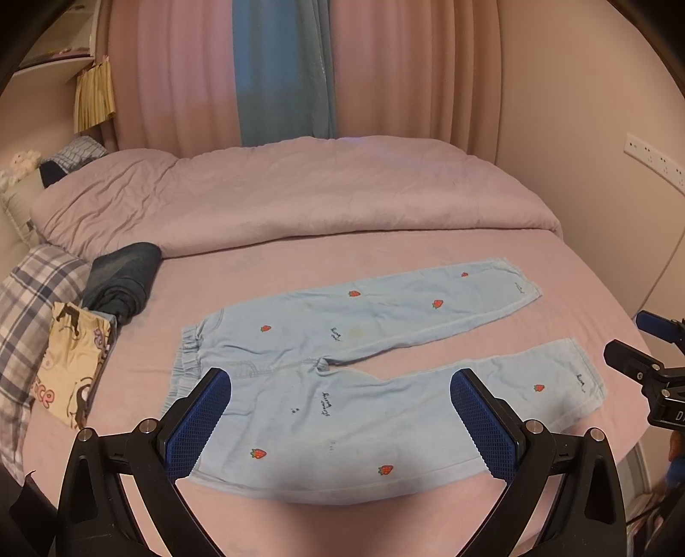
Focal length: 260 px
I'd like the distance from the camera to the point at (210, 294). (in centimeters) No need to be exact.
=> It's roughly 48cm from the lens.
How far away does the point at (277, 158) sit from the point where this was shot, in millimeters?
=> Its depth is about 912mm.
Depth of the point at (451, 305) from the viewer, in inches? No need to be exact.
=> That's 17in.
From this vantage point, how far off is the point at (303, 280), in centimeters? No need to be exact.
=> Around 50cm.
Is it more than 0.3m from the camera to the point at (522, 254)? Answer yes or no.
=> yes
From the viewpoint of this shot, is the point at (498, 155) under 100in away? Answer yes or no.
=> yes
